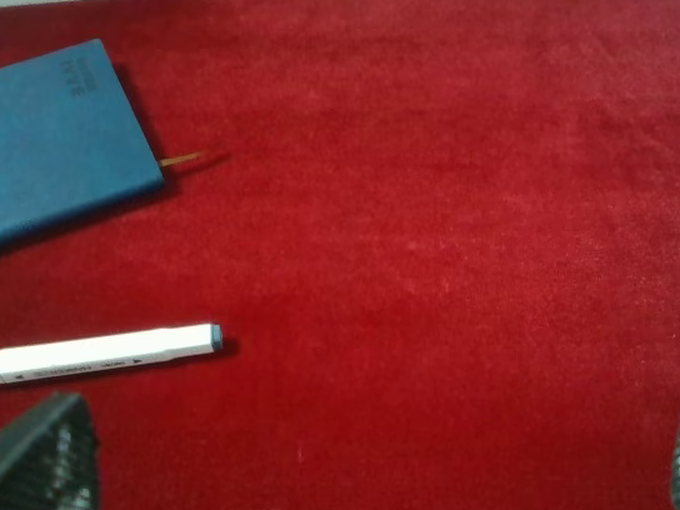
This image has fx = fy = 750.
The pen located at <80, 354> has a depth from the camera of 0.407 m.
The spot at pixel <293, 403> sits 0.400 m from the camera.
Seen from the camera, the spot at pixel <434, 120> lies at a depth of 0.541 m.
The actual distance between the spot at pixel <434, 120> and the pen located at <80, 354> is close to 0.288 m.
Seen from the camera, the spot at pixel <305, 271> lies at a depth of 0.456 m.
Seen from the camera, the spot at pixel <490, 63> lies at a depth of 0.583 m.
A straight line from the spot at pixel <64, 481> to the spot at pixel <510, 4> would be 0.606 m long.
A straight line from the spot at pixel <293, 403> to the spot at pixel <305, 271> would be 0.089 m long.
